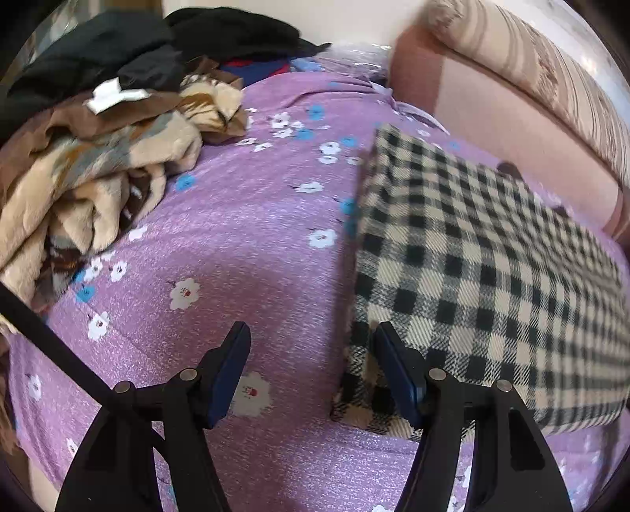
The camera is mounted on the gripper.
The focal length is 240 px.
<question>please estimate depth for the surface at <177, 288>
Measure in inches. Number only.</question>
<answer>5.9</answer>
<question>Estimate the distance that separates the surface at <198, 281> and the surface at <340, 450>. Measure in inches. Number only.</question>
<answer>5.5</answer>
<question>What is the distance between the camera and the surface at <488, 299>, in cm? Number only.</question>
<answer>11.1</answer>
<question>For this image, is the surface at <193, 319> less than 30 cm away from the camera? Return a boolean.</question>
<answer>true</answer>
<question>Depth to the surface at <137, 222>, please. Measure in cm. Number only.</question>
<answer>18.0</answer>
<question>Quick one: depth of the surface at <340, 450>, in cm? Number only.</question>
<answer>10.3</answer>
